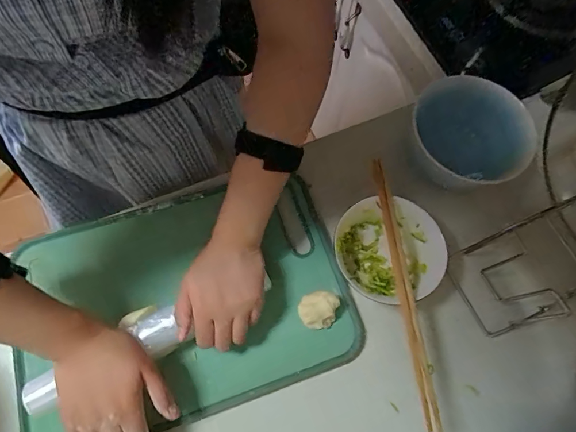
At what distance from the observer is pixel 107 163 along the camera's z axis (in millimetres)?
421

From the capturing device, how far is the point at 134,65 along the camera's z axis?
32.8 cm

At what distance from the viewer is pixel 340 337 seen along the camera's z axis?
422 millimetres

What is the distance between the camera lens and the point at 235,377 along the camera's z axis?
0.41 m

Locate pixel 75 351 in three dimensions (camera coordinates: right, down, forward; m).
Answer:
(-0.185, 0.118, 0.324)

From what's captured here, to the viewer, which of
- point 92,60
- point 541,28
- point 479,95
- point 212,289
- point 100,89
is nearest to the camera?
point 92,60

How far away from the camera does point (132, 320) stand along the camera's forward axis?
1.273ft

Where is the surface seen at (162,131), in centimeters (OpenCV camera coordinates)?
(-14.4, -9.7, 42.7)

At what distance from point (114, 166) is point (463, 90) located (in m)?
0.49

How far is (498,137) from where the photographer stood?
0.51 metres

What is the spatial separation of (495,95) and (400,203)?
20.3cm

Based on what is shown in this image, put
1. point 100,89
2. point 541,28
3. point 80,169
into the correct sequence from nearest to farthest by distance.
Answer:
1. point 100,89
2. point 80,169
3. point 541,28

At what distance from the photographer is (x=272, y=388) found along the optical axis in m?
0.41

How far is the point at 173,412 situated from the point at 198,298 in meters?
0.11

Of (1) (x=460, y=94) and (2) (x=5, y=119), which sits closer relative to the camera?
(2) (x=5, y=119)

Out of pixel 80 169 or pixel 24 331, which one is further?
pixel 80 169

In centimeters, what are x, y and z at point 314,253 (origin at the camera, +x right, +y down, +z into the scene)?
(3.2, 4.6, 45.8)

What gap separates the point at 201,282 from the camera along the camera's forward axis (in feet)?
1.23

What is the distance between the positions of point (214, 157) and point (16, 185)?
3.936 ft

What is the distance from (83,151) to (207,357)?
261mm

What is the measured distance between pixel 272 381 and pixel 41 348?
0.736ft

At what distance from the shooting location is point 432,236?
0.43 metres
